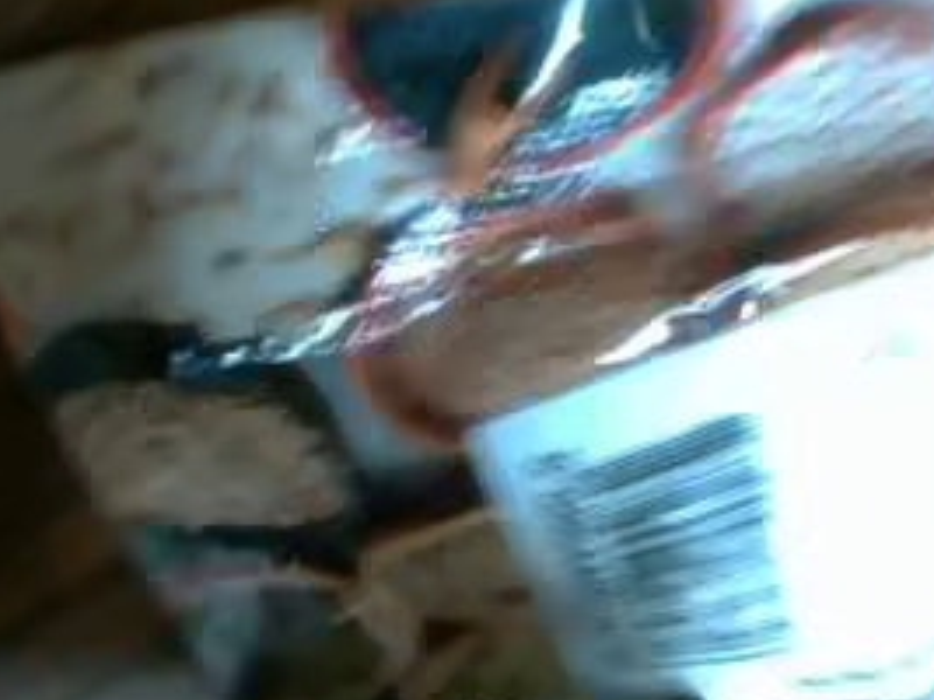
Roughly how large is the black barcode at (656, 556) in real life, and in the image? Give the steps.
Real size ~ 1.5 cm
Endpoints: (571, 576), (769, 531)
Apparent size = sqrt((769 - 571)**2 + (576 - 531)**2) = 203 px
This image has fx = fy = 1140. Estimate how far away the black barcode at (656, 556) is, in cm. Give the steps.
Distance from the camera = focal length * real size / apparent size = 1140 * 1.5 / 203 = 8.4 cm
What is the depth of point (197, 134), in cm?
6.6
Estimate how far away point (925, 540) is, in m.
0.09
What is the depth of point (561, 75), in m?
0.07
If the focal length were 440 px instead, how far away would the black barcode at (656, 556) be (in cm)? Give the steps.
Distance from the camera = focal length * real size / apparent size = 440 * 1.5 / 203 = 3.3 cm
